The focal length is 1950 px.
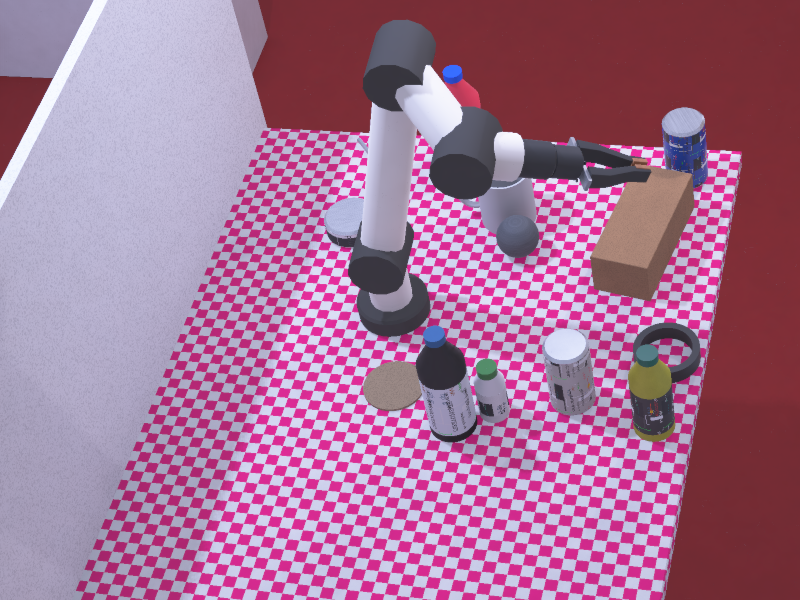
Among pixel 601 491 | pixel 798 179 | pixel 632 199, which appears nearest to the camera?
pixel 601 491

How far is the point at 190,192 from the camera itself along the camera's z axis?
303.1cm

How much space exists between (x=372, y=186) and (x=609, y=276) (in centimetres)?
40.9

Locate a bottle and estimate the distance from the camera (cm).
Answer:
(445,388), 271.2 cm

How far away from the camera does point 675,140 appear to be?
2.989 meters

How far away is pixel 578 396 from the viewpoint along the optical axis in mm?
2765

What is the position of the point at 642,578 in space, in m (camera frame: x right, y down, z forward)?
(0.323, 0.371, 2.594)

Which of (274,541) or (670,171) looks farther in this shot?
(670,171)

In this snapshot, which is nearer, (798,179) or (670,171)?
(670,171)

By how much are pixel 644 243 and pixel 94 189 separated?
0.818 m

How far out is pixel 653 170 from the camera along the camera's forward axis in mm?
3004

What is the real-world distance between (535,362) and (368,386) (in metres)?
0.250

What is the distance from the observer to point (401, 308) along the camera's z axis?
2944 millimetres

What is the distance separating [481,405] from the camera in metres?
2.793

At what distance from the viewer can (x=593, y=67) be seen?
456.6 cm

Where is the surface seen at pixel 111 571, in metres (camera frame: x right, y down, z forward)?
(-0.407, 0.383, 2.742)

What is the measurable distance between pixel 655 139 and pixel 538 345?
1575 mm

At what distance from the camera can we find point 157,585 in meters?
2.713
